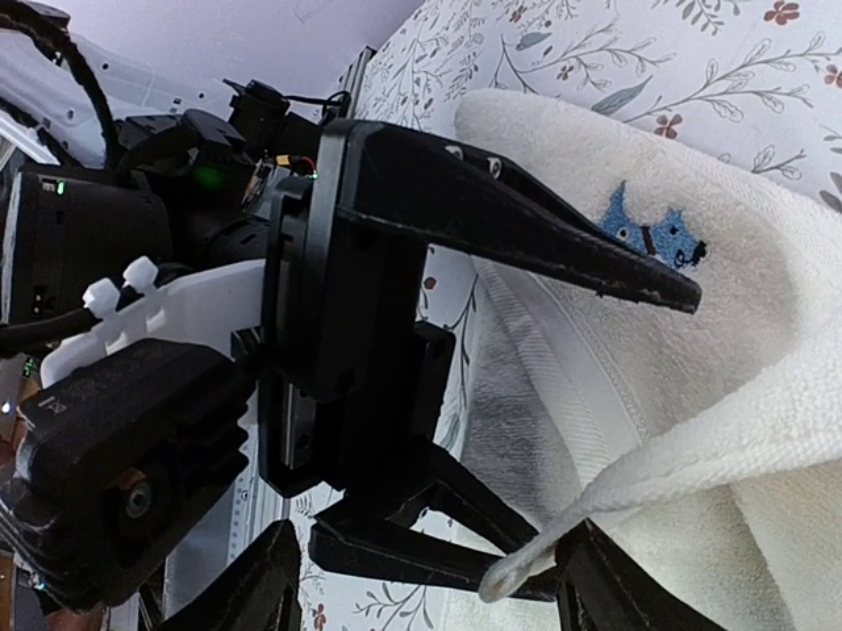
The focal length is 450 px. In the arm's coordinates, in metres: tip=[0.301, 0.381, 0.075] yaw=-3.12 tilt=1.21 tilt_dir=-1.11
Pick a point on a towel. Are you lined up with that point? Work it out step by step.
Towel: at (753, 364)
Going straight down, the gripper lands at: (429, 542)
Gap right in the picture ≈ 0.071 m
Gap up in the picture ≈ 0.030 m
Picture right, in the arm's axes = (cos(yaw), sin(yaw)) = (cos(-3.12), sin(-3.12)) = (-1.000, -0.022)
Picture up, in the arm's axes = (-sin(yaw), cos(yaw)) = (0.022, -1.000)
Move = gap right × picture right + gap up × picture up = 0.071 × (-1.000, -0.022) + 0.030 × (0.022, -1.000) = (-0.070, -0.032) m
New position = tip + move = (0.301, 0.381) + (-0.070, -0.032) = (0.231, 0.349) m
Distance to move = √((-0.070)² + (-0.032)²) = 0.077 m
Lined up (within 0.02 m)? 0.077 ≥ 0.02, so no
